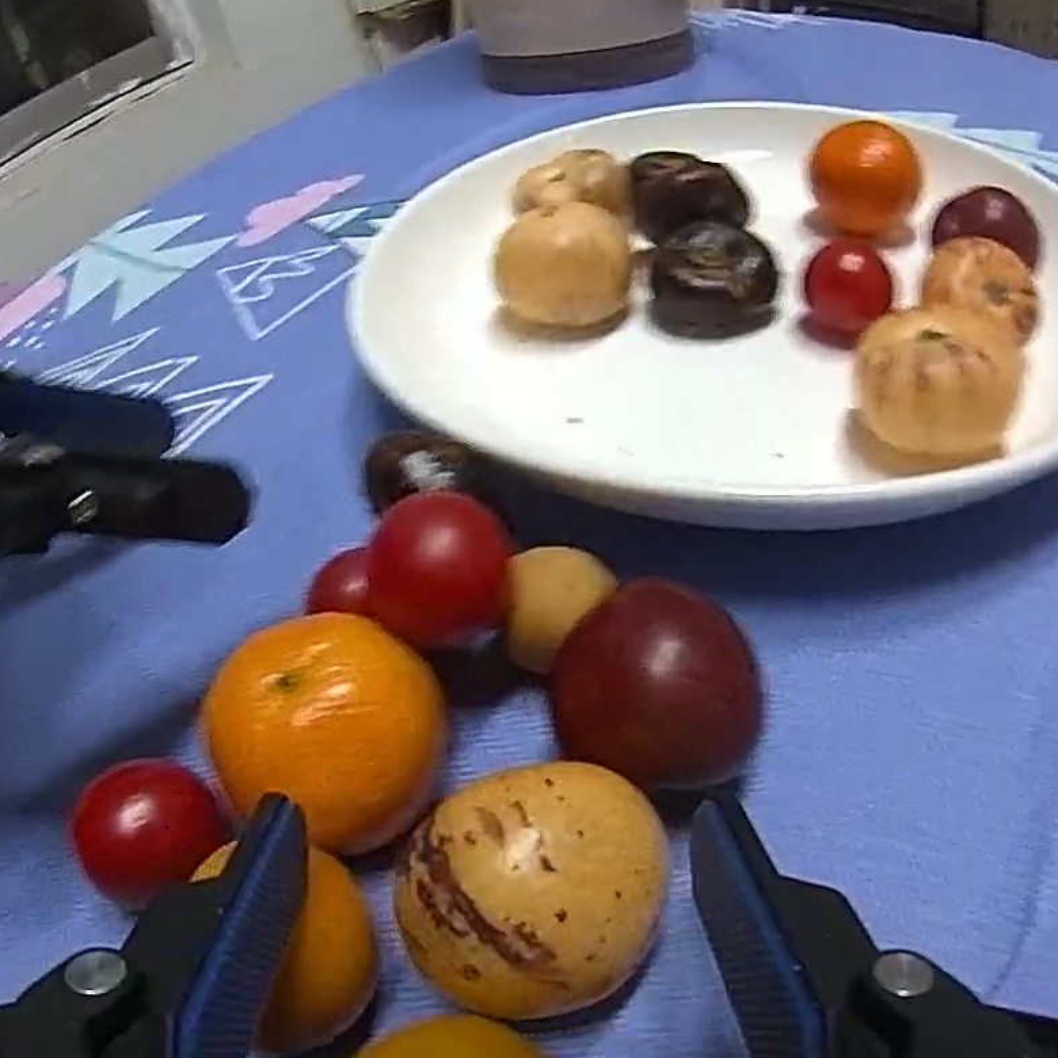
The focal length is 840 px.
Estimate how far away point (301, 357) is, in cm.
29.9
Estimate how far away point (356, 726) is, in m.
0.14
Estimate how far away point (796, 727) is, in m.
0.16
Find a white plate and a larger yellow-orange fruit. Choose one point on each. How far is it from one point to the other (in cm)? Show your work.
White plate: at (639, 419), depth ≈ 22.2 cm
Larger yellow-orange fruit: at (322, 707), depth ≈ 14.2 cm
Offset across the image ≈ 9.7 cm
Depth offset = 22.2 - 14.2 = 8.0 cm
Distance = sqrt(offset across the image^2 + depth offset^2) = sqrt(9.7^2 + 8.0^2) = 12.6 cm
